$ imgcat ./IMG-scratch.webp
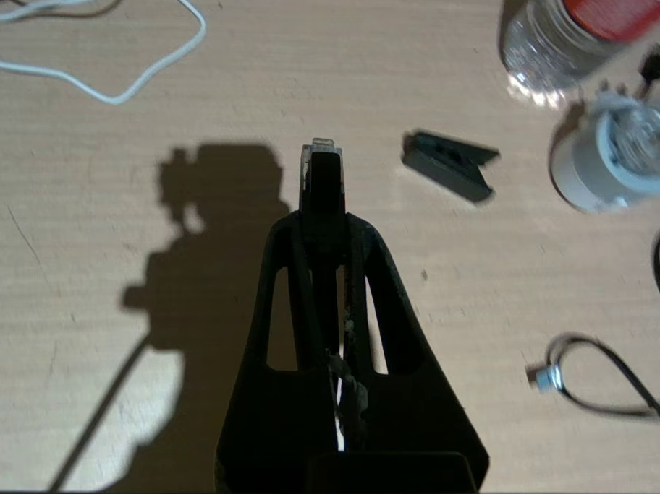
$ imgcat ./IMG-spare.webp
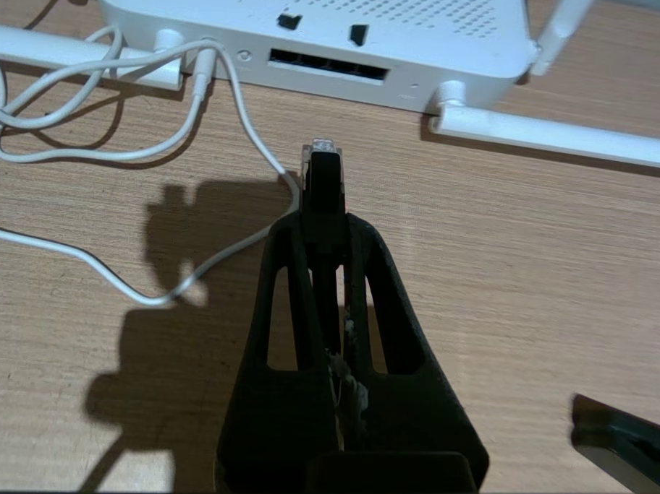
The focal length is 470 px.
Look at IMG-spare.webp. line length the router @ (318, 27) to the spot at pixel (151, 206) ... 0.106 m
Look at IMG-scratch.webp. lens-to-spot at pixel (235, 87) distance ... 0.304 m
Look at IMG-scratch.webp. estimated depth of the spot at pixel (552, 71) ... 0.324 m
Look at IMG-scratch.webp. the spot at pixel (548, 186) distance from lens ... 0.330 m
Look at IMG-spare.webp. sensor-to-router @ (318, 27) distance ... 0.202 m
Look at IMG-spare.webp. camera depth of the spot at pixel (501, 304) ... 0.218 m
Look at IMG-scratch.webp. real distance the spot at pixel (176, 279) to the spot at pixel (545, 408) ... 0.235 m
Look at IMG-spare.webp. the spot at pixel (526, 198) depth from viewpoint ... 0.242 m
